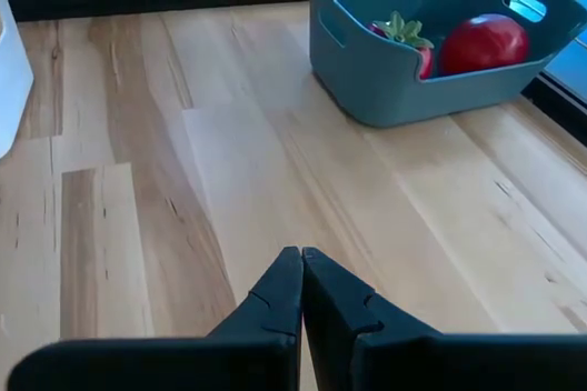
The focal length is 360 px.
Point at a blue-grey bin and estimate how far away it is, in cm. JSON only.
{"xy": [366, 66], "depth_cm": 26.1}
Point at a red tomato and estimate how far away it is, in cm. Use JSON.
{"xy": [486, 43], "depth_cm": 29.2}
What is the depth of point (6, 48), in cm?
24.8
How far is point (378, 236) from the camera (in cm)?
22.9
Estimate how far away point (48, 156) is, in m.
0.25
